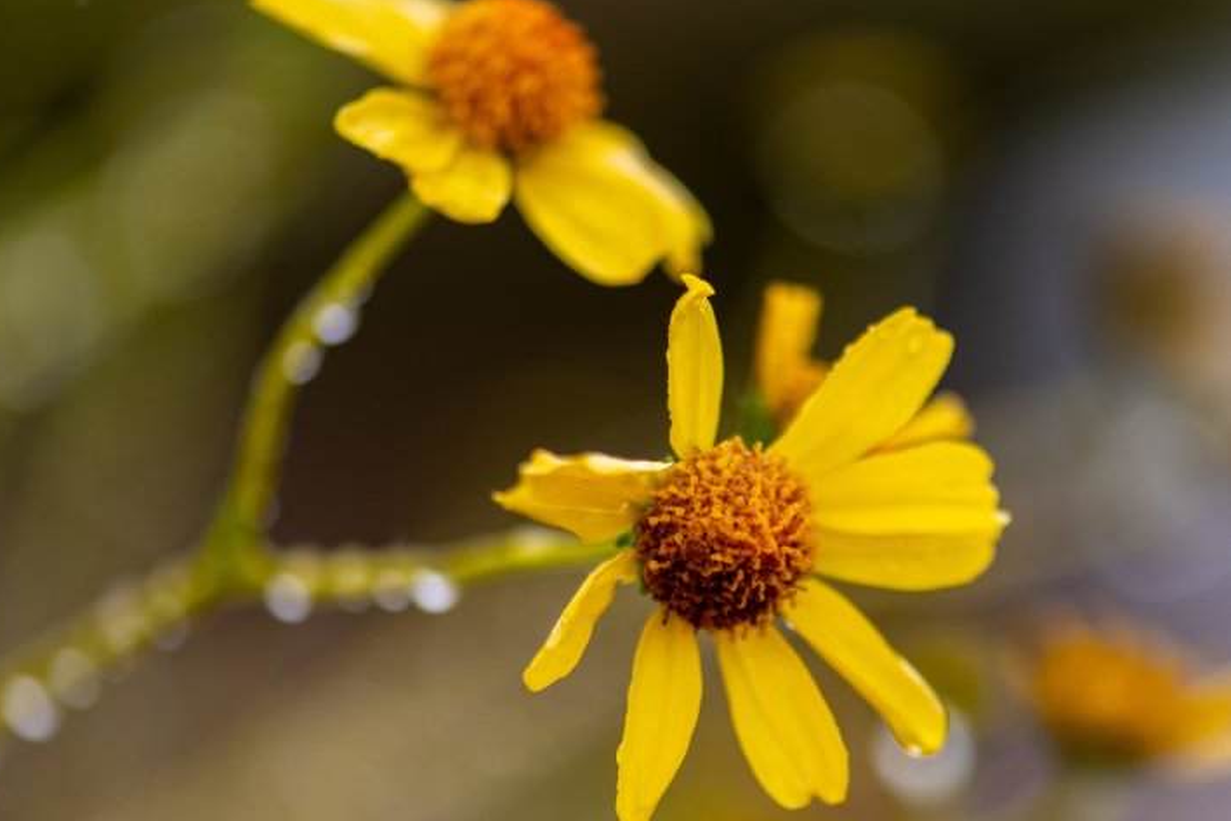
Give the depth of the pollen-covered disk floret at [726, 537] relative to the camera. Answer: 125 mm
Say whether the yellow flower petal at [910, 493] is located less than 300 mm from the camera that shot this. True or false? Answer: True
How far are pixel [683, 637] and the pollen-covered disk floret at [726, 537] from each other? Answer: 7 mm
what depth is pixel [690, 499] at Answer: 124 mm
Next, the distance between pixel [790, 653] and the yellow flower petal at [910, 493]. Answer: 11 mm
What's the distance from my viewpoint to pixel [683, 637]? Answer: 122 mm
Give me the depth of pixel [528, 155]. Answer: 142 mm
